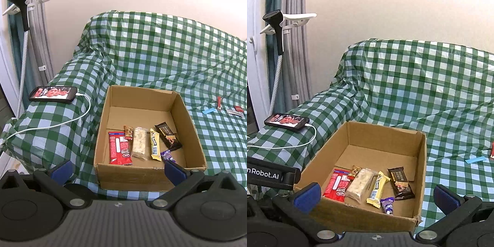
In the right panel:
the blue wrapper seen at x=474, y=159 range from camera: 60.9 centimetres
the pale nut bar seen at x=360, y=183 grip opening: 4.6 centimetres
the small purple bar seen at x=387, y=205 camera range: 39.3 centimetres
